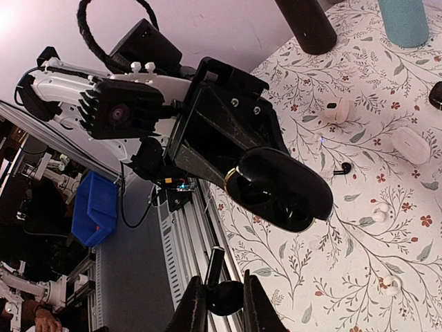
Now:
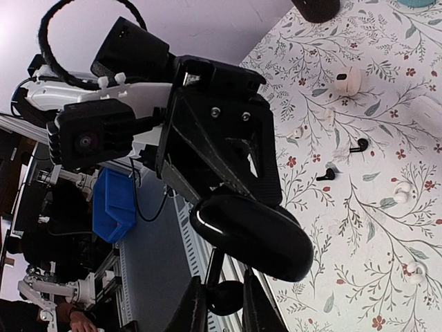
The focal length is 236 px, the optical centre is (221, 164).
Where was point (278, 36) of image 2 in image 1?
[276, 63]
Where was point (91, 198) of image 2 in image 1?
[71, 201]
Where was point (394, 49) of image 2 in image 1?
[382, 84]
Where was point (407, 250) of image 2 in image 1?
[384, 265]
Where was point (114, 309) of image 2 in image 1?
[84, 315]
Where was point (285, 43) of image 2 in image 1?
[281, 70]
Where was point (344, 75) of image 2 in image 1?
[334, 104]
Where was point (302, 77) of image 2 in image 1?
[295, 103]
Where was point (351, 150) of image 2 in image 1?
[335, 172]
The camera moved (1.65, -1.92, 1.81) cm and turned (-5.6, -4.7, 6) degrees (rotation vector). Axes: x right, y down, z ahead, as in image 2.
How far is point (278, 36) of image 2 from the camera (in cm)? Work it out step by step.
Same point in image 1: (276, 63)
Lens distortion: too large to triangulate
Depth by eye ≈ 51.9 cm
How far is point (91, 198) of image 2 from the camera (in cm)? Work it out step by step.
Same point in image 1: (71, 201)
Lens distortion: too large to triangulate
Depth by eye ≈ 129.4 cm
